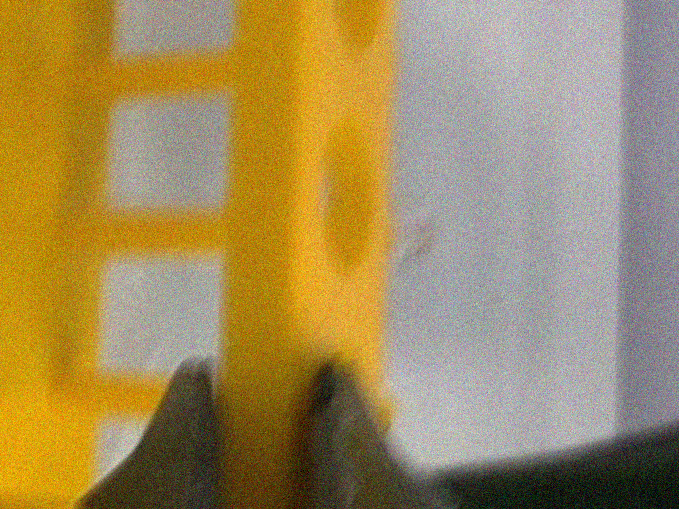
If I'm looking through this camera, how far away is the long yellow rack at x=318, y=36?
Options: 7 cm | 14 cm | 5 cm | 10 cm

14 cm

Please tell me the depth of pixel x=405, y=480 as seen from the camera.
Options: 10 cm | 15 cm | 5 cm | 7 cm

10 cm

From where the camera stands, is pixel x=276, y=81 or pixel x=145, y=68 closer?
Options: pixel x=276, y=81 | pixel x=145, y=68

pixel x=276, y=81

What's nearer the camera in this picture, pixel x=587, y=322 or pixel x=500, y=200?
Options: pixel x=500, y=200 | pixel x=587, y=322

pixel x=500, y=200

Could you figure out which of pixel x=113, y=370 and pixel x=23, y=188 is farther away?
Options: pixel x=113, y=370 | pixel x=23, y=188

pixel x=113, y=370

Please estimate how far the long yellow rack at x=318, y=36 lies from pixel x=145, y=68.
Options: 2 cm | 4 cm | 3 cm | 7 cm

7 cm

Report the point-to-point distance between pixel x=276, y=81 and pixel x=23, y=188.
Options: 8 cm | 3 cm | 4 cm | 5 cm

8 cm

